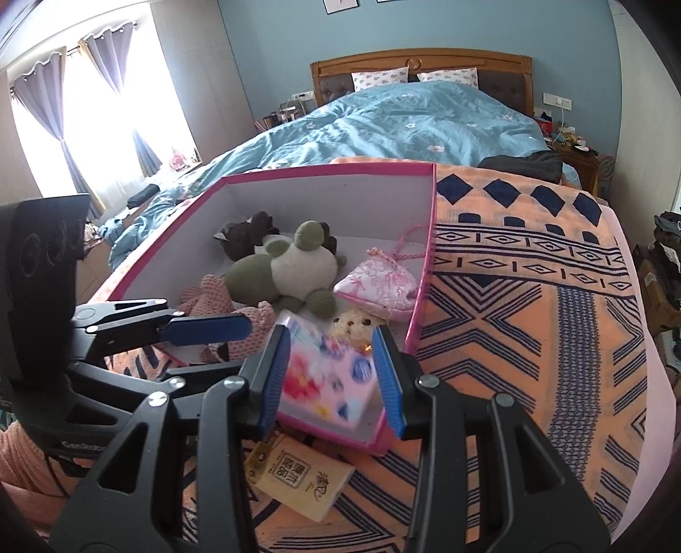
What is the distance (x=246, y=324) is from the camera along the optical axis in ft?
0.52

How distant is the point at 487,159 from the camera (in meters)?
0.58

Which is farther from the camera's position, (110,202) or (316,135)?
(110,202)

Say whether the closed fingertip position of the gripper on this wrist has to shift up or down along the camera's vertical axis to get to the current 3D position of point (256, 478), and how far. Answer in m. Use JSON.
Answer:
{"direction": "down", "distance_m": 0.120}

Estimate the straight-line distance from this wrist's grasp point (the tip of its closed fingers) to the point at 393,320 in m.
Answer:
0.09

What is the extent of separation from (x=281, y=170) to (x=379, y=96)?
150.7 cm

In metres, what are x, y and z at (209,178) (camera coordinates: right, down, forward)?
(-0.550, -0.407, 1.063)

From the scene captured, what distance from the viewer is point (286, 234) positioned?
1.245ft

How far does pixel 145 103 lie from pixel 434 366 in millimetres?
2764

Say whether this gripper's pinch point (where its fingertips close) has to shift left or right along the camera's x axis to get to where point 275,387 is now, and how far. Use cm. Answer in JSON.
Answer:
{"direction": "left", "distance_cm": 2.0}

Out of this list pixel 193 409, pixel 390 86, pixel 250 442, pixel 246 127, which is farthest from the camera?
pixel 246 127

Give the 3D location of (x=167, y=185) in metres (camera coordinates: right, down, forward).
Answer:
(-1.432, -0.720, 1.908)

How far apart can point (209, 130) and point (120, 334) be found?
104.09 inches

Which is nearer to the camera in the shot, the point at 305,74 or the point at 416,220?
the point at 416,220

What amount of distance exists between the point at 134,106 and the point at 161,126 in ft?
1.24

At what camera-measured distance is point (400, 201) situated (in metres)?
0.27

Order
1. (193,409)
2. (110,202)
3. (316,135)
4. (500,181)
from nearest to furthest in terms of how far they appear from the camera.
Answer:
(193,409)
(500,181)
(316,135)
(110,202)

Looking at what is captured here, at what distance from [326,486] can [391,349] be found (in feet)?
0.41

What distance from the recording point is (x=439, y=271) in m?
0.27

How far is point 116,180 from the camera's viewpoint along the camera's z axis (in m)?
1.70

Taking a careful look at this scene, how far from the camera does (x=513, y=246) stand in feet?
0.85

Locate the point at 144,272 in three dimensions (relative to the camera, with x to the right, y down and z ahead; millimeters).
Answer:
(-217, 5, 251)

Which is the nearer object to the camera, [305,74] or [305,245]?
[305,245]

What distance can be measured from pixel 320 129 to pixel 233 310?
4.125 feet

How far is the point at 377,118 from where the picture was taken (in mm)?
1125

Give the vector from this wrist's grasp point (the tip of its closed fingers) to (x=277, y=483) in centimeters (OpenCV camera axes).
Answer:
(-3.8, 11.8, 0.7)

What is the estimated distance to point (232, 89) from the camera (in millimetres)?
2154
